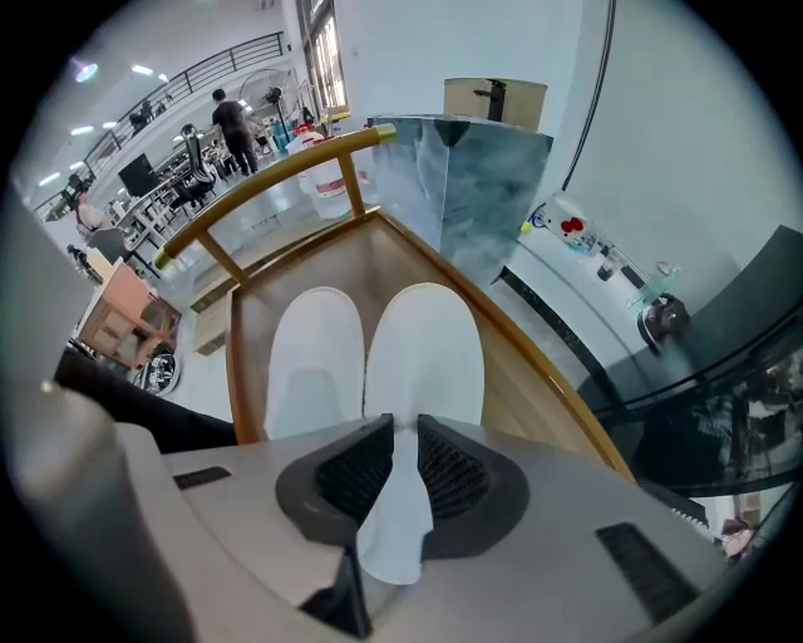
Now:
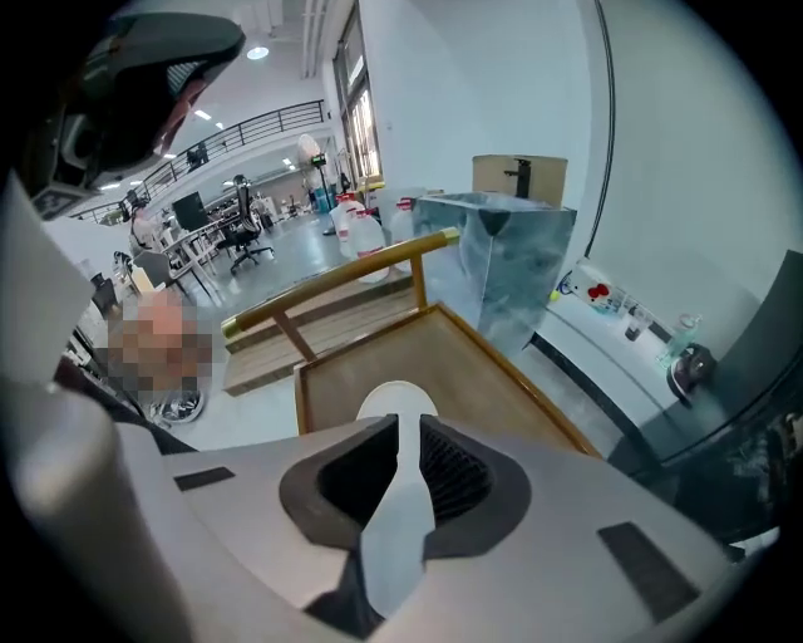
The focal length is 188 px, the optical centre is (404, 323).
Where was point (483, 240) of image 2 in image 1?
[440, 152]
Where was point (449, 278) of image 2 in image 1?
[408, 200]
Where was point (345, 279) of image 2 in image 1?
[268, 184]
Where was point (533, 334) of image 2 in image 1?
[503, 268]
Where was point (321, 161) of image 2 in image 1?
[276, 95]
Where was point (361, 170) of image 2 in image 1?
[326, 102]
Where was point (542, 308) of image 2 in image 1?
[512, 240]
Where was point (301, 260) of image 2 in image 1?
[260, 204]
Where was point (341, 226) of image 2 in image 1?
hidden
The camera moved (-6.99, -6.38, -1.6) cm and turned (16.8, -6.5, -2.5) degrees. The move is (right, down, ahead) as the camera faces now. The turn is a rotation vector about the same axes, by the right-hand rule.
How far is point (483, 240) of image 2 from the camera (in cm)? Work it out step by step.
In image 1: (440, 152)
Lens distortion: too large to triangulate
Depth by eye ≈ 49.4 cm
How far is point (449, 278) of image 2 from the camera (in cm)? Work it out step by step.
In image 1: (408, 200)
Lens distortion: too large to triangulate
Depth by eye ≈ 74.0 cm
